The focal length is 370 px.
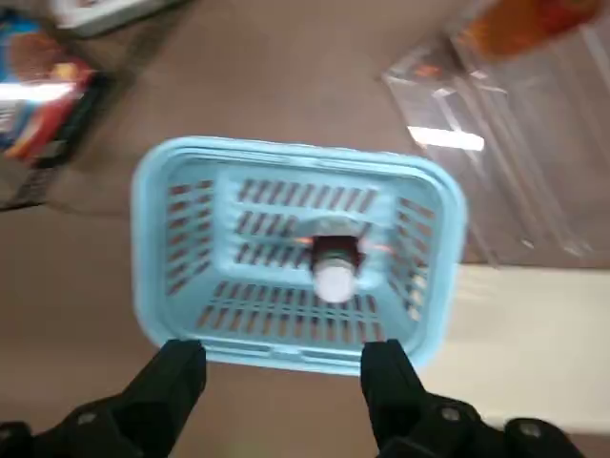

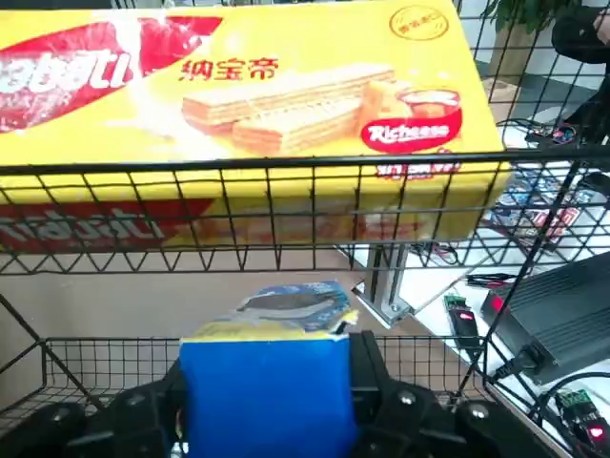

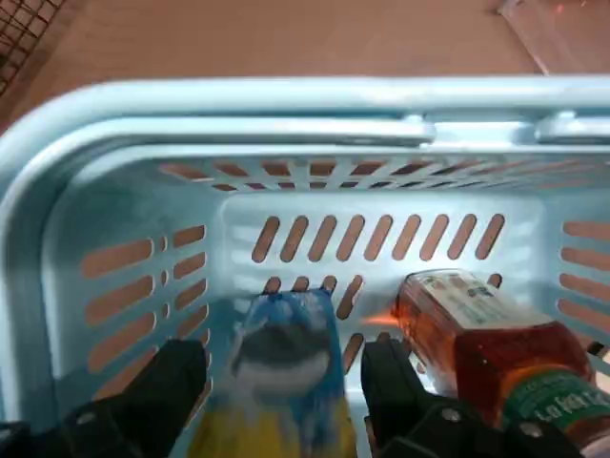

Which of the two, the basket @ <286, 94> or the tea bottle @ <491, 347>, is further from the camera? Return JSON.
{"result": "tea bottle"}
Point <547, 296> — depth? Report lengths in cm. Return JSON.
{"result_cm": 28.0}
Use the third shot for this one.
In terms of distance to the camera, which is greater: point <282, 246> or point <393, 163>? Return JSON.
{"result": "point <282, 246>"}
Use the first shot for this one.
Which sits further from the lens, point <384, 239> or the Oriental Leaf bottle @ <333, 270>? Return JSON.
{"result": "point <384, 239>"}
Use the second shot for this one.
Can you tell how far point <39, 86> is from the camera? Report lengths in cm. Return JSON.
{"result_cm": 13.0}
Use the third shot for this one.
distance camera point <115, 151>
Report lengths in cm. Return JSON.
{"result_cm": 11.4}
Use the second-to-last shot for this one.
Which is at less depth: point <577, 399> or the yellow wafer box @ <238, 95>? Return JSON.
{"result": "yellow wafer box @ <238, 95>"}
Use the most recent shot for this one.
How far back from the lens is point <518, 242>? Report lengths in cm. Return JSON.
{"result_cm": 28.6}
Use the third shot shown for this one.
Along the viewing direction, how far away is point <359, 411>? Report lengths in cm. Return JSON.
{"result_cm": 28.4}
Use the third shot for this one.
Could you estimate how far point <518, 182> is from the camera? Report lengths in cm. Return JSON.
{"result_cm": 22.0}
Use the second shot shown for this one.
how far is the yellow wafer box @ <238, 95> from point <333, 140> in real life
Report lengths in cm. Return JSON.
{"result_cm": 3.8}
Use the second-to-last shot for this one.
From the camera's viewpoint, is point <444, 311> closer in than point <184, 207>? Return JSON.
{"result": false}
